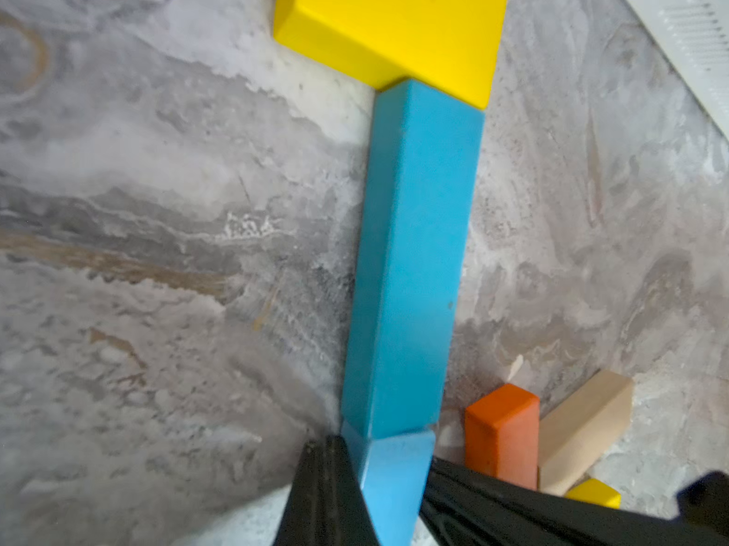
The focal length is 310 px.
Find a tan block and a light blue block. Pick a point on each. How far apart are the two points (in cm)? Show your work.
Tan block: pixel (587, 423), depth ≈ 15.2 cm
Light blue block: pixel (426, 127), depth ≈ 7.8 cm
Difference in the image plane ≈ 14.5 cm
Depth difference = 15.2 - 7.8 = 7.4 cm
Straight-line distance = √(difference in the image plane² + depth difference²) = √(14.5² + 7.4²) = 16.3 cm
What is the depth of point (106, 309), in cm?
6.6
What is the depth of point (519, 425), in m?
0.12
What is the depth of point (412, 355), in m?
0.09
